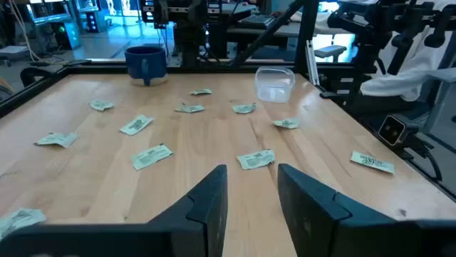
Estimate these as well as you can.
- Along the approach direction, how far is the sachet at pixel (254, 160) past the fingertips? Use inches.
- 9.1 in
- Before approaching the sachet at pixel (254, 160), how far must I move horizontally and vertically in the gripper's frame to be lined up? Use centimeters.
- right: 2.8 cm, then down: 11.2 cm
